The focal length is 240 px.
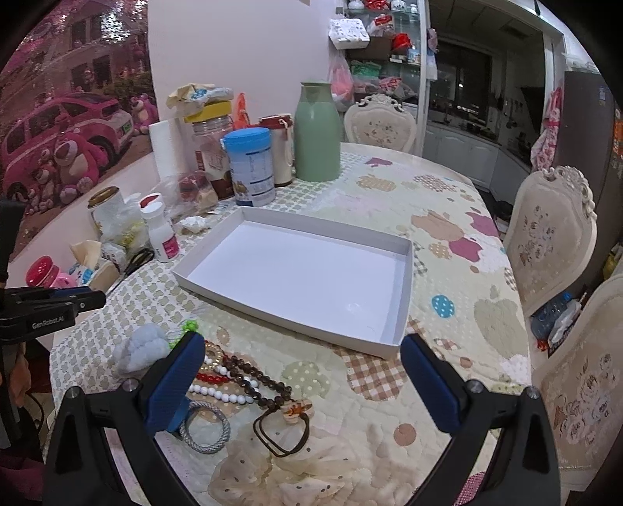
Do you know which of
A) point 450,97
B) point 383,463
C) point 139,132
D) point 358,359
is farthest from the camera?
point 450,97

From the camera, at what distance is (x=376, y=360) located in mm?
255

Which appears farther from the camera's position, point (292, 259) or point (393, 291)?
point (292, 259)

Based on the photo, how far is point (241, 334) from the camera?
28.9 cm

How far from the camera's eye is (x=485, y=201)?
2257 mm

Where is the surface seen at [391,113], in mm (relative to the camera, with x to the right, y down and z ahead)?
(586, -987, 1228)

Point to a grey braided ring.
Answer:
[205, 428]

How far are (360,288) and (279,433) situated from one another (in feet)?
0.736

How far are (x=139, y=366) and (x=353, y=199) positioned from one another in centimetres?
53.3

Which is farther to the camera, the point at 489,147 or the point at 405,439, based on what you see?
the point at 489,147

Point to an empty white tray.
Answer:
[405, 280]

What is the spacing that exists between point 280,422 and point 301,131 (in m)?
0.611

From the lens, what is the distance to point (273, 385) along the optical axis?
0.233 meters

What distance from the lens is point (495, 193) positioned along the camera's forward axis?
87.39 inches

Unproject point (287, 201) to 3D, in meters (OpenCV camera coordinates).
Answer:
(-0.029, -0.152, 0.544)

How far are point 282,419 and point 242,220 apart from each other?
38.9 centimetres

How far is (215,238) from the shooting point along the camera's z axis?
420 millimetres

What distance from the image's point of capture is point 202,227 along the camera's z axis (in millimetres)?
457

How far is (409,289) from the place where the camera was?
0.978 ft
